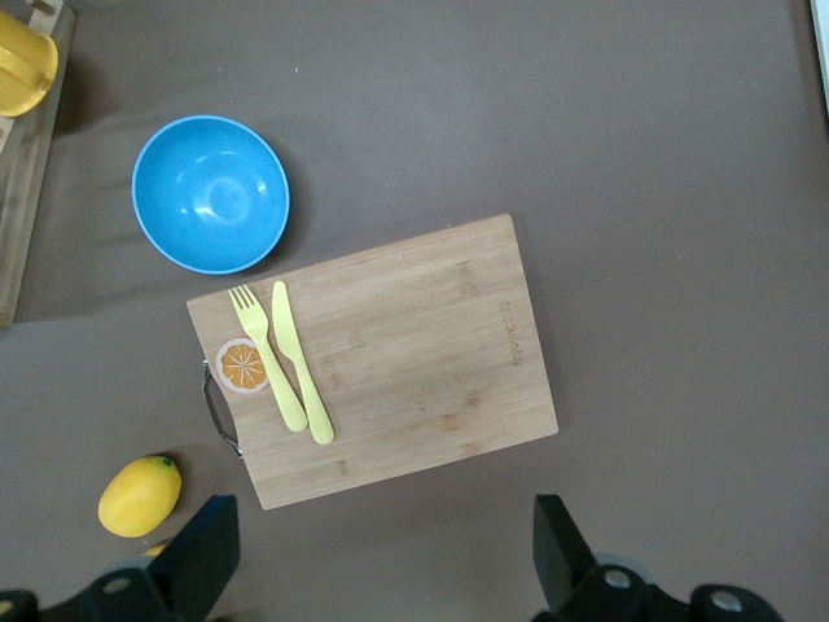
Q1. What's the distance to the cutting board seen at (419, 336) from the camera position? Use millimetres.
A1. Depth: 504 mm.

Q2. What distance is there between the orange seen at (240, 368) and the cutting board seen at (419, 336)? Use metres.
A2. Looks like 0.181 m.

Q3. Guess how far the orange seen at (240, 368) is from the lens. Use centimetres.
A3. Looks like 50.0 cm.

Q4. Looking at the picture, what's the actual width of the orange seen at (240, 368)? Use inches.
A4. Probably around 1.7 in.

